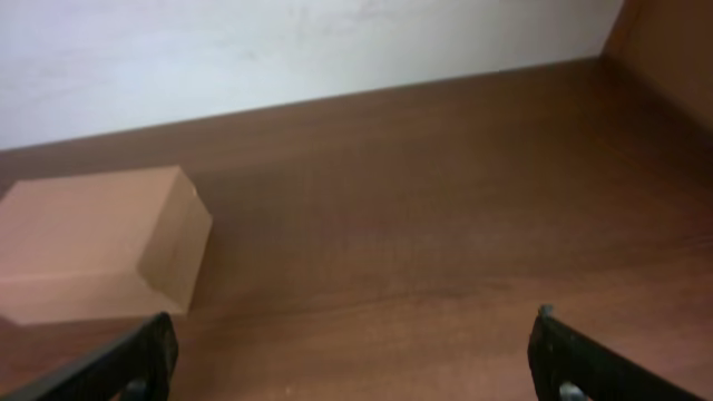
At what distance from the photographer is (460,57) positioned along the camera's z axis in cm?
64.0

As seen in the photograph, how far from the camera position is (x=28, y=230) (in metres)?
0.358

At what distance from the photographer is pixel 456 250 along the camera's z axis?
16.46 inches

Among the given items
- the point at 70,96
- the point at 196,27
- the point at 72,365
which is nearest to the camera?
the point at 72,365

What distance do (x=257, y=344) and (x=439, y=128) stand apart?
40.3 cm

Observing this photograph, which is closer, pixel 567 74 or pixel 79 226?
pixel 79 226

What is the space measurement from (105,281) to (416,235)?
323 millimetres

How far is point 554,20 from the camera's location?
2.011ft

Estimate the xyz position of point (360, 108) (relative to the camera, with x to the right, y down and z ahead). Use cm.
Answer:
(1.2, -15.6, 62.4)

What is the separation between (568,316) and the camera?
0.355 meters

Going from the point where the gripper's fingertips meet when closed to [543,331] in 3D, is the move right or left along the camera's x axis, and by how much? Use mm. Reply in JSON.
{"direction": "right", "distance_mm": 47}

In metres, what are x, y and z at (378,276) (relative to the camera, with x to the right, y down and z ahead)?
(0.028, 0.087, 0.405)

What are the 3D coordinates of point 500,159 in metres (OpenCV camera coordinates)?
(0.209, -0.056, 0.510)

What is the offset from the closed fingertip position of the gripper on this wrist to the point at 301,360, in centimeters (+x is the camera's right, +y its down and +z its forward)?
(-5.0, 12.2, 25.6)

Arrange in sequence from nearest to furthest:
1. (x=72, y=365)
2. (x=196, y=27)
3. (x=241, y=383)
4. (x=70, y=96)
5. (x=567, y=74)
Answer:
1. (x=72, y=365)
2. (x=241, y=383)
3. (x=196, y=27)
4. (x=70, y=96)
5. (x=567, y=74)

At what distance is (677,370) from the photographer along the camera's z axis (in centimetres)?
31.5

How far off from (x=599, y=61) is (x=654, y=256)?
1.427 ft

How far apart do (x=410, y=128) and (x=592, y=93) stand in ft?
1.029

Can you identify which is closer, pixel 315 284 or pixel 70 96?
pixel 315 284

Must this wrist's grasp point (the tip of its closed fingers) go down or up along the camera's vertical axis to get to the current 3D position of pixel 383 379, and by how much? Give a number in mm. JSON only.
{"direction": "down", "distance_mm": 132}

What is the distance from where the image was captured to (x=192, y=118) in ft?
2.147

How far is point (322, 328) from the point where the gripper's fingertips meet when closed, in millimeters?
295

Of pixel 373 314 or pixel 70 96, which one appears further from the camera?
pixel 70 96

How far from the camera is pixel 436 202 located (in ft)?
1.538

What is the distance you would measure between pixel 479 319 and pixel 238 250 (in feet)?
0.942

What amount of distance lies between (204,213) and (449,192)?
0.316 meters

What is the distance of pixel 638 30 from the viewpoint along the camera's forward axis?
61.1 cm
